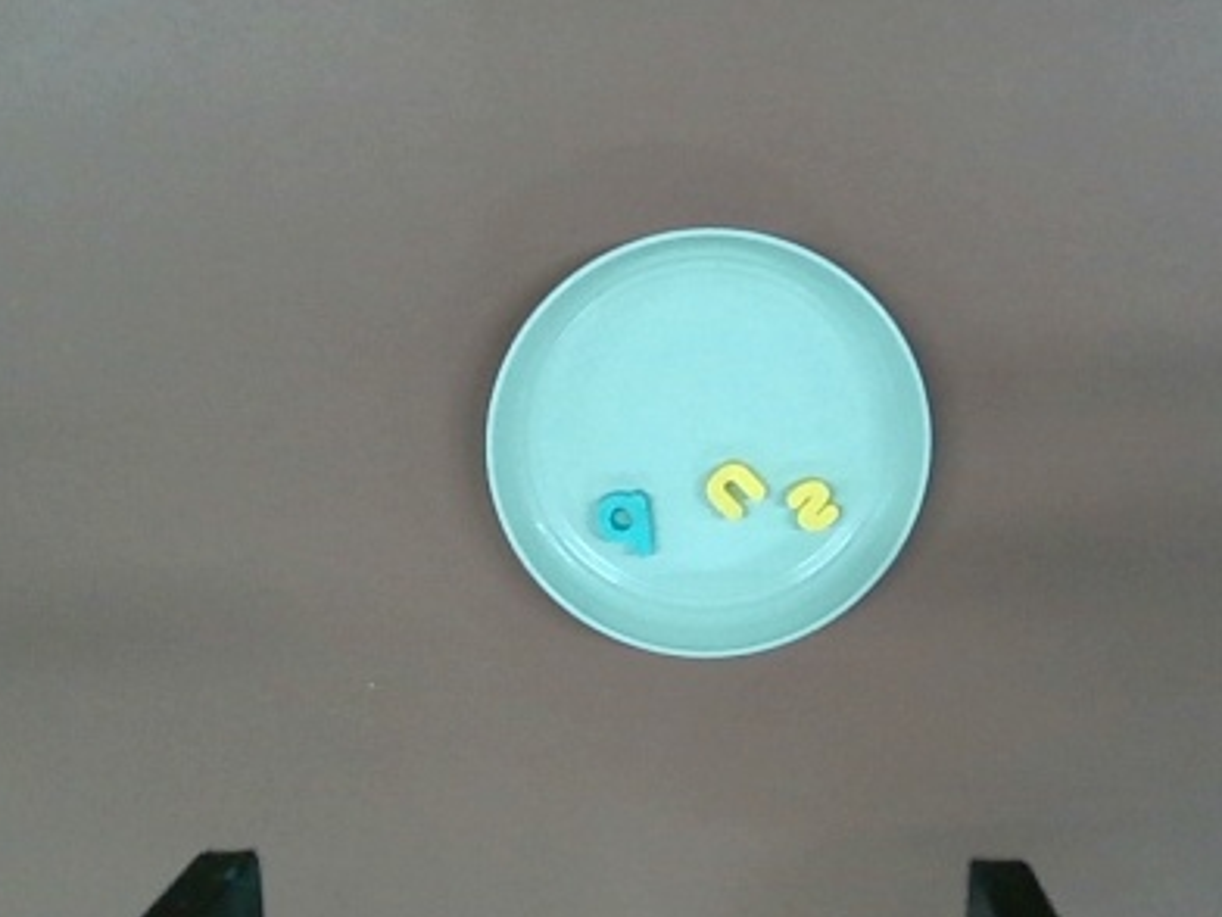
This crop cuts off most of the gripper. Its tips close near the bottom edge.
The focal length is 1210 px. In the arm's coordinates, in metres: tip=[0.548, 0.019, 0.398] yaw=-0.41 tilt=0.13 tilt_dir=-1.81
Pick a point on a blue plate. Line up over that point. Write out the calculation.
Blue plate: at (702, 350)
Going straight down, the gripper lands at: (653, 367)
Error right in the image ≈ 0.023 m
Error up in the image ≈ 0.008 m
Image right, in the arm's axes = (cos(yaw), sin(yaw)) = (cos(-0.41), sin(-0.41)) = (0.917, -0.399)
Image up, in the arm's axes = (-sin(yaw), cos(yaw)) = (0.399, 0.917)
Move = error right * image right + error up * image up = 0.023 * (0.917, -0.399) + 0.008 * (0.399, 0.917) = (0.024, -0.002) m
Target = tip + move = (0.548, 0.019) + (0.024, -0.002) = (0.572, 0.017) m
Length of the move = sqrt(0.024^2 + (-0.002)^2) = 0.024 m
Lined up to begin with (within 0.02 m)? 0.024 >= 0.02, so no
